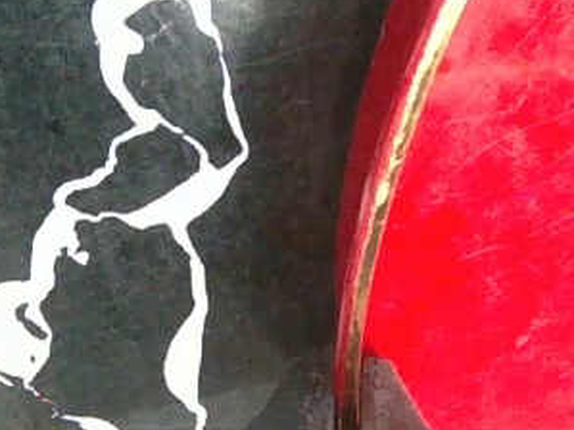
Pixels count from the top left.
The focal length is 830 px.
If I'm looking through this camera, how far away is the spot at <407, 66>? approx. 95 millimetres
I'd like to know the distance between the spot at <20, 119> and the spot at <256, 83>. approx. 31 millimetres
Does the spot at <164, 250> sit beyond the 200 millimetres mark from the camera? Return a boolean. false
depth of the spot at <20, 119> approx. 112 millimetres
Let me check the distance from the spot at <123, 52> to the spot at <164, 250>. approx. 32 millimetres
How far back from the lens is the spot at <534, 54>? approx. 118 millimetres
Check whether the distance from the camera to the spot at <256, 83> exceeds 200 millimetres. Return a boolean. false
